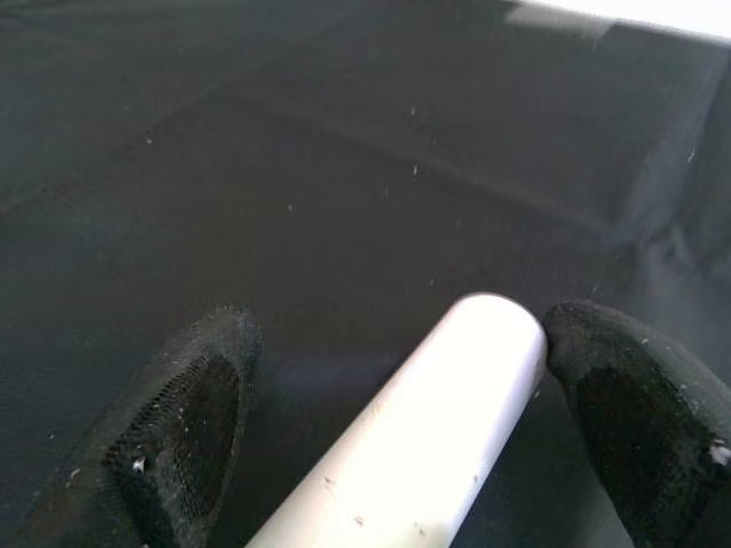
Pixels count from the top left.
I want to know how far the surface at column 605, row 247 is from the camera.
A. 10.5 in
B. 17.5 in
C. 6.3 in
C. 6.3 in
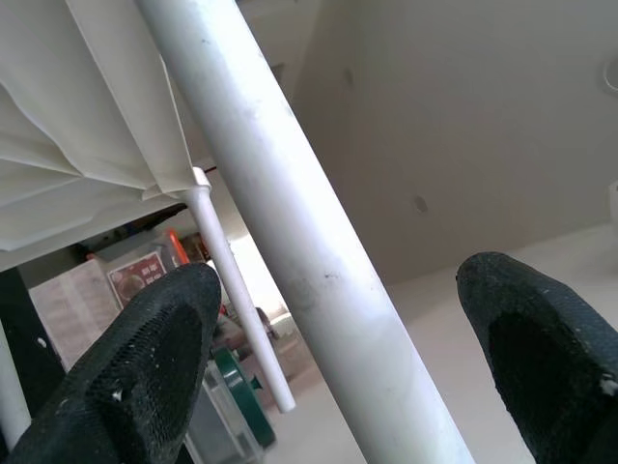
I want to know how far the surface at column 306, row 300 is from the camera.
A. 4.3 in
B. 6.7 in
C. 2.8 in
A. 4.3 in
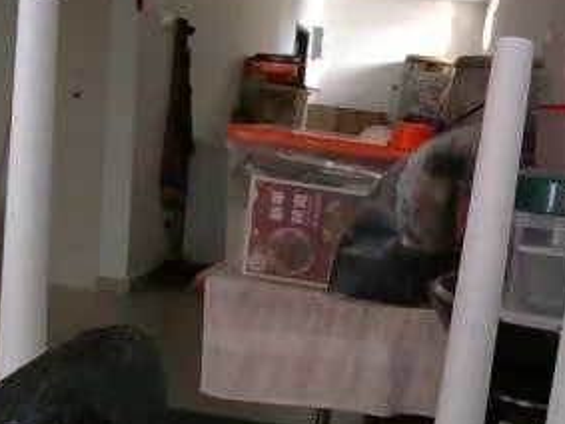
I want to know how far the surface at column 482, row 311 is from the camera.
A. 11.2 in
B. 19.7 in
B. 19.7 in
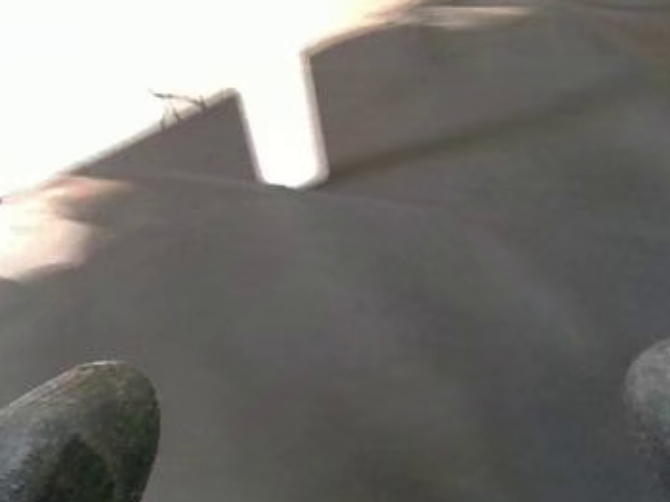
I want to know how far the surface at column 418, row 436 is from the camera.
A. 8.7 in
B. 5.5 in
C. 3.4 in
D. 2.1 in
A. 8.7 in
